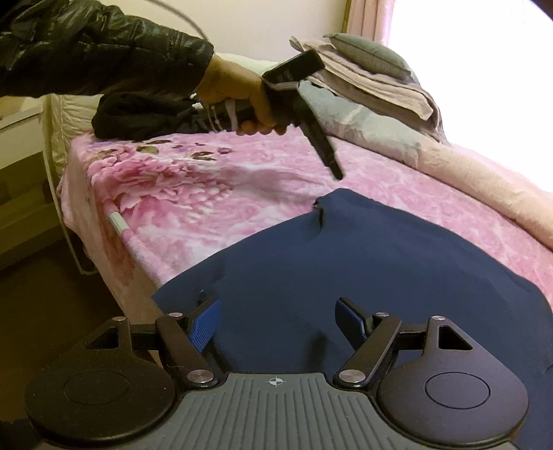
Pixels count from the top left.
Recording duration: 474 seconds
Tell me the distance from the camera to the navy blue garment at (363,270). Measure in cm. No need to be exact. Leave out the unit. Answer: 21
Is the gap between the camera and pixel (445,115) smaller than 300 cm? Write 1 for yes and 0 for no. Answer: 1
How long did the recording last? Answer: The recording lasted 474 seconds.
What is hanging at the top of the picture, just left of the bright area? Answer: A pink curtain
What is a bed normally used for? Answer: It is normally used for sleeping or resting on.
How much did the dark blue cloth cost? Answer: I can't tell its price from the photo.
